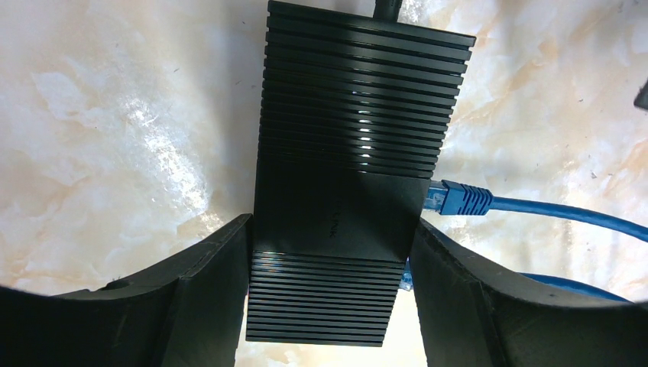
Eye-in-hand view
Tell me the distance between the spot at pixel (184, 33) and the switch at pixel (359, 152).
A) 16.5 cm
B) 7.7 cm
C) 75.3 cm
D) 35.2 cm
B
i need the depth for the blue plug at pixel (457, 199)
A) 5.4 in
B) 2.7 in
A
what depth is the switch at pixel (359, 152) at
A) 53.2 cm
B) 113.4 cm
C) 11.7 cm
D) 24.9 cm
C
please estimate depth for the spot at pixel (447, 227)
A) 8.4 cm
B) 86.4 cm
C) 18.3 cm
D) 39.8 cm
C
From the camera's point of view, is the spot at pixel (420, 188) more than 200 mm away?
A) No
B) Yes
A
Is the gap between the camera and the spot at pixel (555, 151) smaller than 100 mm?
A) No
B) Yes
A
